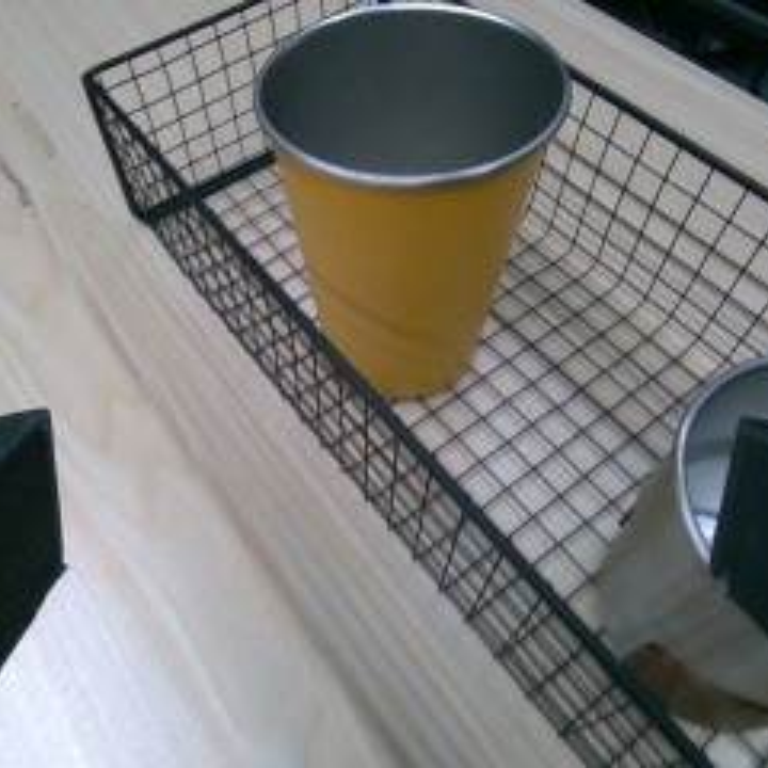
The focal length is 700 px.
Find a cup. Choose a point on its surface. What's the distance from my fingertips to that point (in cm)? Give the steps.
Where the fingertips would meet: at (371, 424), depth ~ 11.2 cm
Cup: at (414, 94), depth ~ 23.0 cm
Ahead = object depth - fingertip depth = 23.0 - 11.2 = 11.8 cm
Right of the fingertips ~ 2.4 cm
Down from the fingertips ~ -10.3 cm
Distance = sqrt(ahead**2 + right**2 + down**2) = sqrt(11.8**2 + 2.4**2 + (-10.3)**2) = 15.8 cm
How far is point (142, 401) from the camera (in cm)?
27.3
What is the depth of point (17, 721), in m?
0.212
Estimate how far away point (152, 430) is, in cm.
26.6
